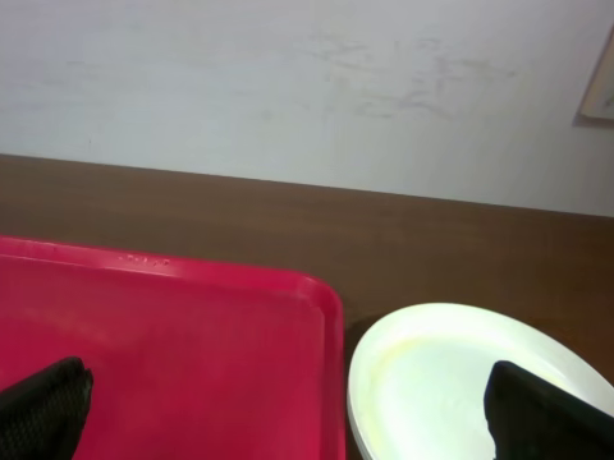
| the spot at pixel x=88, y=440 camera depth | 24.6 centimeters |
| estimated depth of the cream-white plate at x=457, y=371 | 32.2 centimeters |
| the spot at pixel x=383, y=426 depth from viewpoint | 27.5 centimeters |
